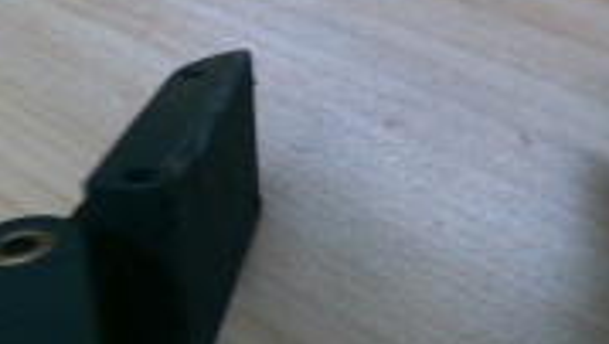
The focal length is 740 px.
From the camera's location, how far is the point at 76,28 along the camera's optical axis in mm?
125

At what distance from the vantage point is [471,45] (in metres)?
0.12

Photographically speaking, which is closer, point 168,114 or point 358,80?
point 168,114

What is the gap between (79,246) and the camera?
67mm

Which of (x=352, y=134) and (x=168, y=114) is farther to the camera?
(x=352, y=134)

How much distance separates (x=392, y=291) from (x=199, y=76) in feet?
0.13

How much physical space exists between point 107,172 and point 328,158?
47 mm

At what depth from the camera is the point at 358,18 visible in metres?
0.12

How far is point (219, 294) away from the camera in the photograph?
8.1 centimetres

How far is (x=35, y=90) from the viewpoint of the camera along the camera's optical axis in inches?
4.75

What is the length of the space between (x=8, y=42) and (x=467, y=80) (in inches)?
2.94

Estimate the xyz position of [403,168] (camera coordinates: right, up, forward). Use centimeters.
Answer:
(1.5, 0.1, 11.0)

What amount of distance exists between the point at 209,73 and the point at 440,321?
45mm

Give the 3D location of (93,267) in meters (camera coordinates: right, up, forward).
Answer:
(-0.019, -0.008, 0.070)

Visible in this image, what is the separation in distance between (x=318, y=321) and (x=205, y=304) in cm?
3.0

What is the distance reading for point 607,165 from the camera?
0.11 metres

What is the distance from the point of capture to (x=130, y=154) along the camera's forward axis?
72 millimetres

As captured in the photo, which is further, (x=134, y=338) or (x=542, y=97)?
(x=542, y=97)

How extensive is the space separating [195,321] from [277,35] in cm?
6.0

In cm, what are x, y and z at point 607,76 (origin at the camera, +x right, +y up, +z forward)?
(4.8, 1.5, 11.2)

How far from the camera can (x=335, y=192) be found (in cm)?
10.9
